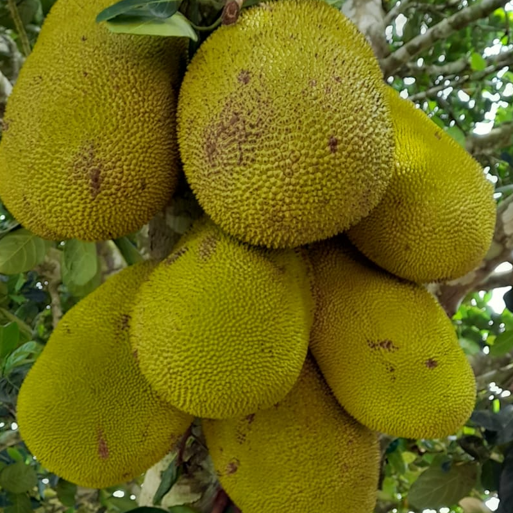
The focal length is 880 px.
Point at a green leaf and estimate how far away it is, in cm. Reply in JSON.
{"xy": [155, 26], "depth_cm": 119.4}
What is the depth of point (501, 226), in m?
1.689
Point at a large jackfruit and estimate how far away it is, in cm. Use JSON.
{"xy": [96, 394], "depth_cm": 128.8}
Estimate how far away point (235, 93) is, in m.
1.176
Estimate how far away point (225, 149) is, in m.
1.171
